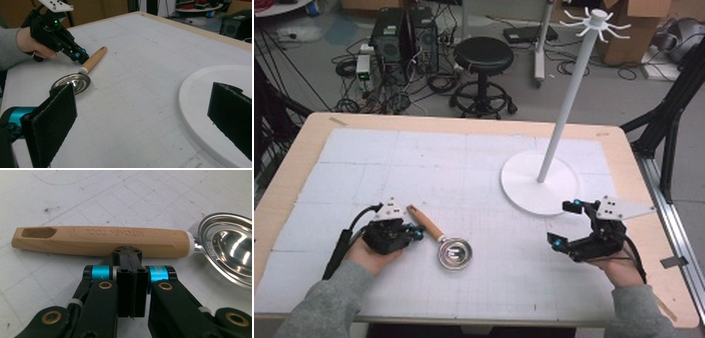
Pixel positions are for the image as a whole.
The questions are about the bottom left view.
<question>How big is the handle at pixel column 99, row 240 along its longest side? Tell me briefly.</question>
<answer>I'd put the handle at pixel column 99, row 240 at 0.12 meters.</answer>
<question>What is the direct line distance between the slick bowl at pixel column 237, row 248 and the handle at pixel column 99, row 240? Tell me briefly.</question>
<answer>Around 0.12 meters.</answer>
